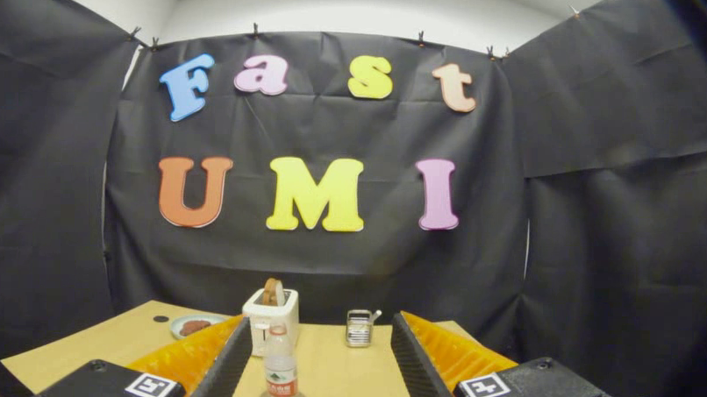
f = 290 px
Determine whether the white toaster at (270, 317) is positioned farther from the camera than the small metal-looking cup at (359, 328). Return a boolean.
False

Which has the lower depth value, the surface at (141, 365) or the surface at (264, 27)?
surface at (141, 365)

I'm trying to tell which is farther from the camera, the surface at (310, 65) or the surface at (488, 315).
surface at (310, 65)

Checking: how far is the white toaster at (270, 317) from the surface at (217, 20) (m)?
1.791

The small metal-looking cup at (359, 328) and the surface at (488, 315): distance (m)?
0.587

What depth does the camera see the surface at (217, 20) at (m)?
1.257

